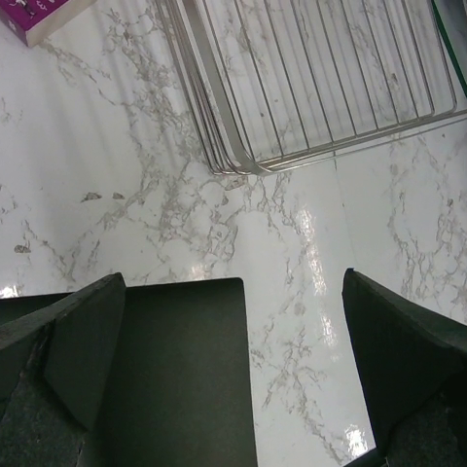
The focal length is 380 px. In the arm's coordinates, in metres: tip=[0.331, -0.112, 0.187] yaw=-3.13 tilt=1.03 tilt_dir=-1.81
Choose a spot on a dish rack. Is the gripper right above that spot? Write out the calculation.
Dish rack: at (294, 83)
Where the gripper would land: (151, 279)
Offset right in the picture ≈ 0.136 m
Offset up in the picture ≈ 0.193 m
Picture right, in the arm's axes = (cos(yaw), sin(yaw)) = (cos(-3.13), sin(-3.13)) = (-1.000, -0.012)
Picture up, in the arm's axes = (-sin(yaw), cos(yaw)) = (0.012, -1.000)
Move = offset right × picture right + offset up × picture up = 0.136 × (-1.000, -0.012) + 0.193 × (0.012, -1.000) = (-0.134, -0.195) m
New position = tip + move = (0.331, -0.112) + (-0.134, -0.195) = (0.197, -0.307) m
Length of the move = √((-0.134)² + (-0.195)²) = 0.237 m
Lined up (within 0.02 m)? 0.237 ≥ 0.02, so no
